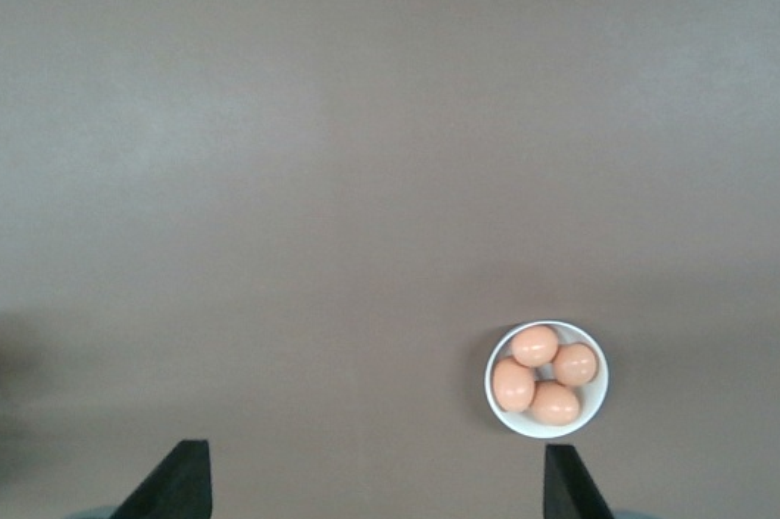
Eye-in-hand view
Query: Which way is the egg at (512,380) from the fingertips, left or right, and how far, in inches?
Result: Just about 4 in right.
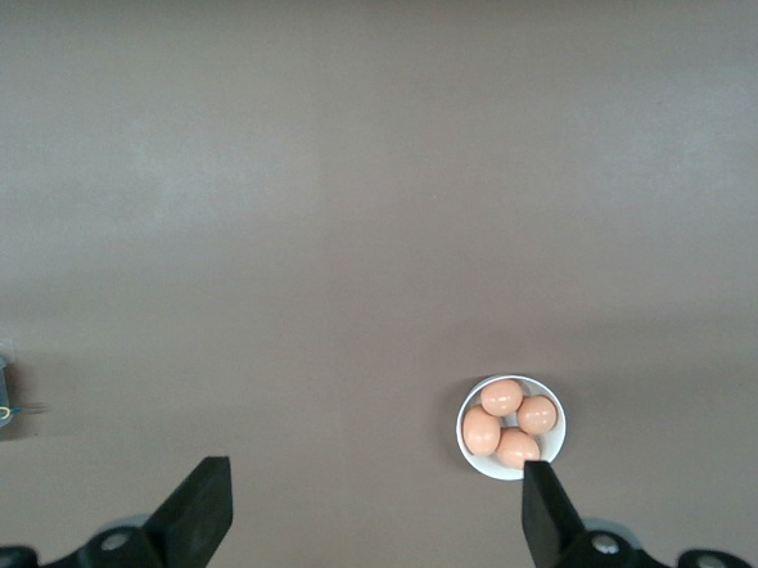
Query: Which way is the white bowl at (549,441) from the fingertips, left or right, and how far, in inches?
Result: Just about 6 in right.
